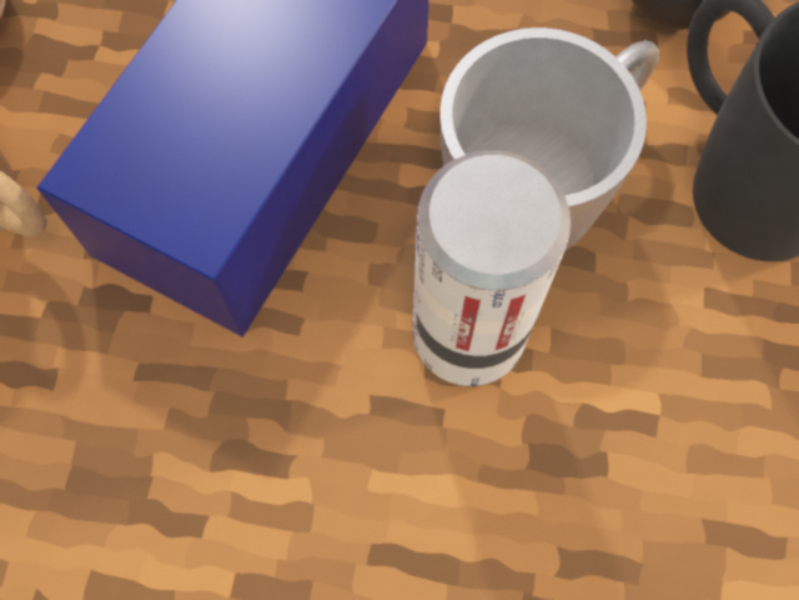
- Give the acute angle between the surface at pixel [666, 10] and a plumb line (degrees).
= 2
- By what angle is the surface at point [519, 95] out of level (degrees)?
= 84
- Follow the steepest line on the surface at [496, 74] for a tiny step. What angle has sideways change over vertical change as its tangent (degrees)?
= 4
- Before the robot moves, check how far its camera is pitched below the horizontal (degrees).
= 70
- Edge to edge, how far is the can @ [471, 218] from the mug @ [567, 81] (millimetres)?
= 10
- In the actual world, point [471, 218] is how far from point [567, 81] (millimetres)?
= 151
